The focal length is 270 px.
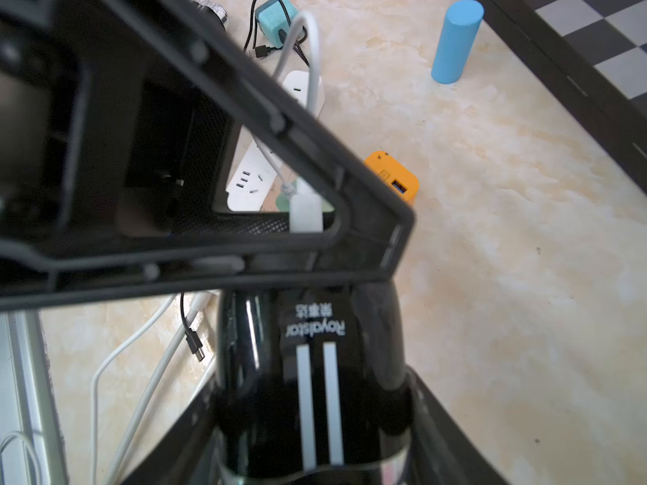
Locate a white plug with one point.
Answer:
(305, 213)

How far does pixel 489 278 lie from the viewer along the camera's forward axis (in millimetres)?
219

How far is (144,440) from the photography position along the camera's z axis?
215mm

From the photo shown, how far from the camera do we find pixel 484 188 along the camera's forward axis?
0.242 m

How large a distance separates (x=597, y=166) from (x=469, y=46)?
0.471 ft

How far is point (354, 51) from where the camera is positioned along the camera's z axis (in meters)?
0.311

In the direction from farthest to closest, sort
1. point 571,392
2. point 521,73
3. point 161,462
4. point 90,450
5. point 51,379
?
1. point 521,73
2. point 51,379
3. point 90,450
4. point 571,392
5. point 161,462

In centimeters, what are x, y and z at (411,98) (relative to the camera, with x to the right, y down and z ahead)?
(9.0, -13.9, 28.0)

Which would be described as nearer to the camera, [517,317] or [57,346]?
[517,317]

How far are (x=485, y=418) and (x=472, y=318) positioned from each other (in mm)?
61

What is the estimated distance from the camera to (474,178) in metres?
0.245

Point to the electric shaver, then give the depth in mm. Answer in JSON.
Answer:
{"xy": [311, 378], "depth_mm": 65}

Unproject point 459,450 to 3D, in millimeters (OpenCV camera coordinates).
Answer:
(32, 45, 67)

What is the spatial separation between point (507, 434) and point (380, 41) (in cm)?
36.1

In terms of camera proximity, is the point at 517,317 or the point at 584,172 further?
the point at 584,172

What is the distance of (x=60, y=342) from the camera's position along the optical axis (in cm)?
25.0

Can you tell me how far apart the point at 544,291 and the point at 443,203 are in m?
0.094

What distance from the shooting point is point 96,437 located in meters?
0.221

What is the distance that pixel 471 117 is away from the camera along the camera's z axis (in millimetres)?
265
